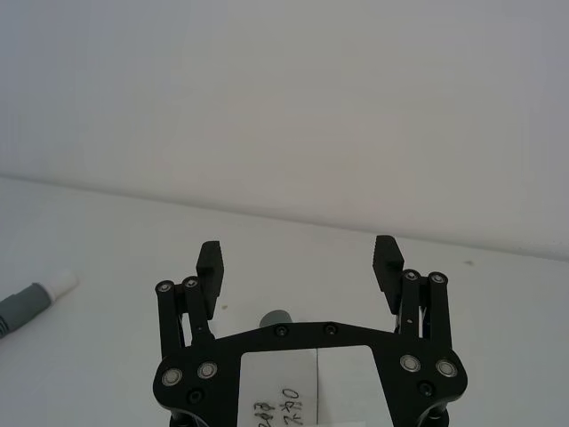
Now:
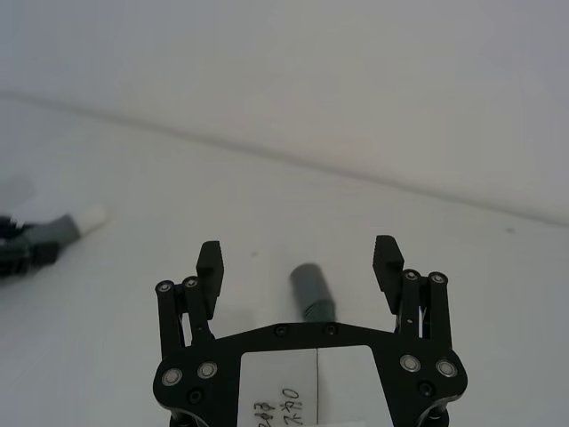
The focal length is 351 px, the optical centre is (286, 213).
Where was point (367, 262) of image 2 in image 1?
[335, 305]
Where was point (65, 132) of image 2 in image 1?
[37, 201]
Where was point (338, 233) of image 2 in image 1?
[306, 279]
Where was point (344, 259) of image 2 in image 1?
[313, 303]
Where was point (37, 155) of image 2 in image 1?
[8, 225]
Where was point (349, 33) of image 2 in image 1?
[301, 97]
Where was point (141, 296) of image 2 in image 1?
[112, 358]
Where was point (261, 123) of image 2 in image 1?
[228, 180]
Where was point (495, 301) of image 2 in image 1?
[458, 330]
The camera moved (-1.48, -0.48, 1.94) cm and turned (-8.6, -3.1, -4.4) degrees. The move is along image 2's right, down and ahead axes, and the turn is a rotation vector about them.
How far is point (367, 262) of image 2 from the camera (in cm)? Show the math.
In image 1: (335, 305)
Lens distortion: small
Corrected for the turn = (335, 305) rotated by (8.6, 3.1, 4.4) degrees = (348, 255)
Shift in x = 348 − 367 = -19 px
Pixels from centre = 348 − 286 = 62 px
Depth = (focal length × move right − pixels from centre × move ahead) / shift = (351 × (-1.48) − 62 × 1.94) / (-19) = (-519.48 − 120.28) / (-19) = -639.76 / (-19) = 33.7 cm
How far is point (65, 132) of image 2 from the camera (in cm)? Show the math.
In image 1: (37, 201)
Lens distortion: small
Corrected for the turn = (37, 201) rotated by (8.6, 3.1, 4.4) degrees = (63, 131)
Shift in x = 63 − 65 = -2 px, too small to triangulate
Depth by eye ≈ 46.3 cm
